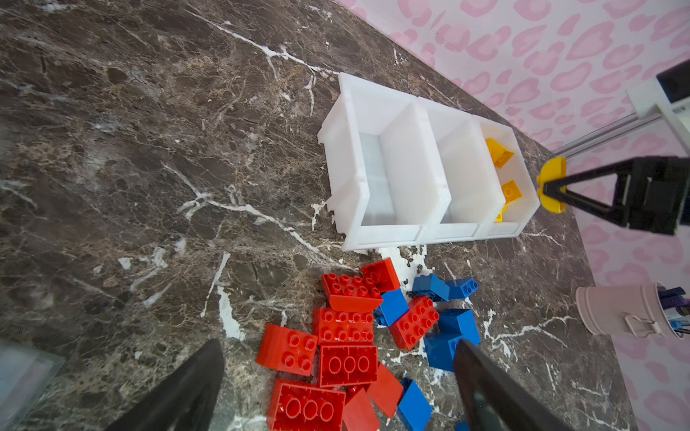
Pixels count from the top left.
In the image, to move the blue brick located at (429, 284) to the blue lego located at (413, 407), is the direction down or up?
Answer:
Down.
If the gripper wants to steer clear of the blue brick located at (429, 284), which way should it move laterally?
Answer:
Left.
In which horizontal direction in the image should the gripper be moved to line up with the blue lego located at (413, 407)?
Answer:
Right.
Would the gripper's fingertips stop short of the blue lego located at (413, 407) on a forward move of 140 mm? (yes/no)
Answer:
No.
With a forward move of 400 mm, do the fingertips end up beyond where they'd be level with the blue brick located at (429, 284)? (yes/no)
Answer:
Yes.
